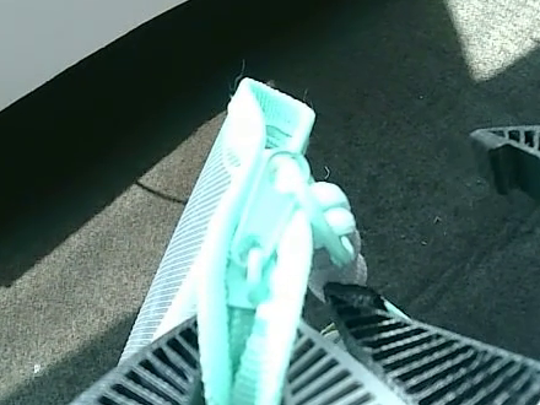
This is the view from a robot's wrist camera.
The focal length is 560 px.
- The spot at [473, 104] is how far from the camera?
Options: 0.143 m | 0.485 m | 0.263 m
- 0.263 m
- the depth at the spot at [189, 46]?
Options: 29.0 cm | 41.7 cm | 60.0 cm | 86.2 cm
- 29.0 cm
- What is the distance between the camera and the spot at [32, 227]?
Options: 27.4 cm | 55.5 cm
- 27.4 cm
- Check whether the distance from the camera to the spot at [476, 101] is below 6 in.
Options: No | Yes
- No
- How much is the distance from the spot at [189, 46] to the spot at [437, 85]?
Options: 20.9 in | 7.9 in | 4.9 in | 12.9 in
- 4.9 in
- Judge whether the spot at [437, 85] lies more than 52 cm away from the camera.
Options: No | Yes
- No
